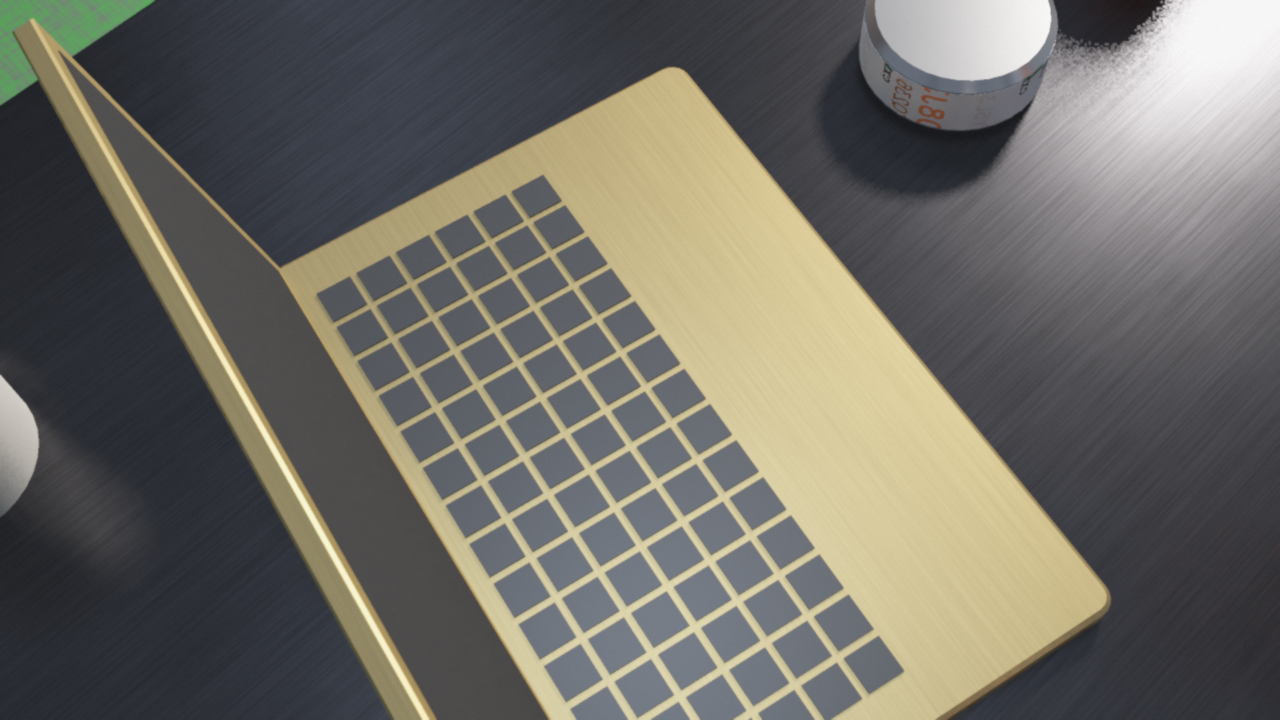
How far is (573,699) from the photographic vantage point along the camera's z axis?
0.557 m

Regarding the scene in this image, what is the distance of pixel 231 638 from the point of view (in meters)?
0.585

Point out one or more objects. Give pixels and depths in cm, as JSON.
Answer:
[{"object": "laptop", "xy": [602, 433], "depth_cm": 60.6}]

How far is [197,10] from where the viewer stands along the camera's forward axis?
73.2cm

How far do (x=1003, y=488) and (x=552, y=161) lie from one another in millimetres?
240

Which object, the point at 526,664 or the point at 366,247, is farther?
the point at 366,247

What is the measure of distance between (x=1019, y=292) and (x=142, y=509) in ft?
1.225

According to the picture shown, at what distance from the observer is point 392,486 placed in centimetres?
55.1

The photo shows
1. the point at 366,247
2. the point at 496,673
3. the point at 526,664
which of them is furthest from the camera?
the point at 366,247

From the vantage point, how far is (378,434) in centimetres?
60.7

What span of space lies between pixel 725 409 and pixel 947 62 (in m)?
0.186

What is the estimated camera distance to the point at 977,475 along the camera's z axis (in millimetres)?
594

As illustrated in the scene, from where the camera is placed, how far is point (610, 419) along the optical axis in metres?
0.610

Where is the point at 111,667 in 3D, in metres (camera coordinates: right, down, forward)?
(-0.202, 0.117, 0.581)

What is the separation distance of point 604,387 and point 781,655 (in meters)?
0.130

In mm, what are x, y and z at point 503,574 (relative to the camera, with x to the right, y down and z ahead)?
(-52, 82, 581)

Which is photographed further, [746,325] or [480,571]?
[746,325]

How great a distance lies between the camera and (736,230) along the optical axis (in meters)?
0.650
